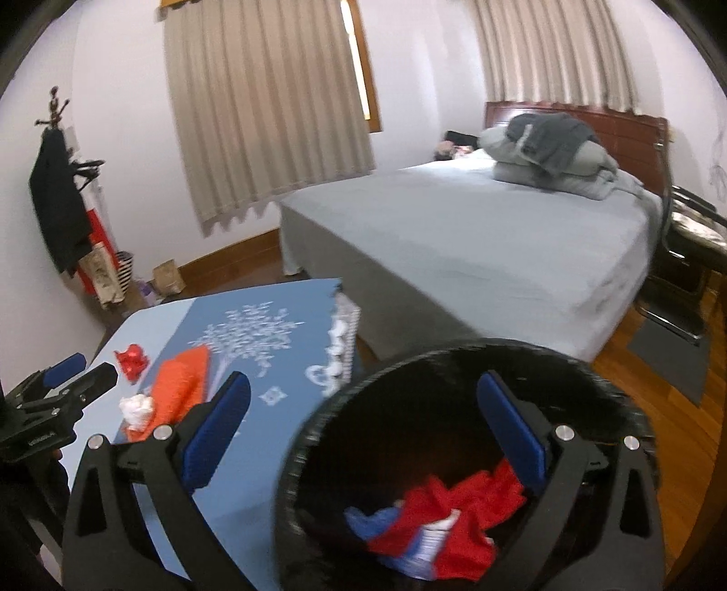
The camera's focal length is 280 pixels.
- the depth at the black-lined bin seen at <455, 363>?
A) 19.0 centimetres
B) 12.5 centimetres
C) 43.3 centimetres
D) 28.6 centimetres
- D
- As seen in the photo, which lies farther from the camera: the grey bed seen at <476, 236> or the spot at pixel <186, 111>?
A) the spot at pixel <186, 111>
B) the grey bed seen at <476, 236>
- A
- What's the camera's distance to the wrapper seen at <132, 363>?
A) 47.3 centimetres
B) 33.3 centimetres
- B
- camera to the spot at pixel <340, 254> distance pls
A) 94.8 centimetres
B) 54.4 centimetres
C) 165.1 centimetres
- A
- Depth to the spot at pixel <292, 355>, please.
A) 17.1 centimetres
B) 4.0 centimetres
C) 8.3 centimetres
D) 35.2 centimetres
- D
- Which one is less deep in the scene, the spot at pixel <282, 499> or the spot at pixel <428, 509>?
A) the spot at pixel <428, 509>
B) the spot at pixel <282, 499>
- B
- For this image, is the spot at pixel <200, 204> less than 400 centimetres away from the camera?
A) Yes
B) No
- A
